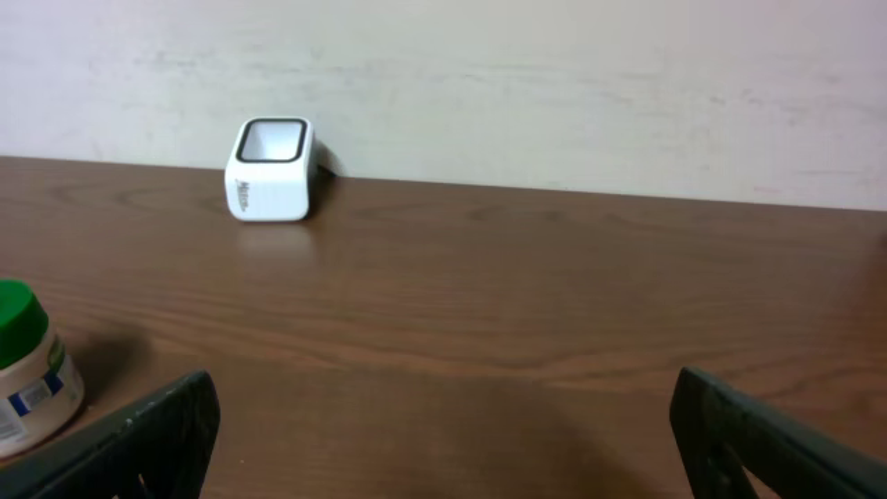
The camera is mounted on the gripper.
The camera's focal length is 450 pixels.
Robot, how far forward along the gripper's axis is the green-lidded jar @ column 42, row 386 from your fingertips? No need to be exact.
12 centimetres
Is the green-lidded jar @ column 42, row 386 left or right of the gripper, and by how much? No need to be exact.
Left 23 centimetres
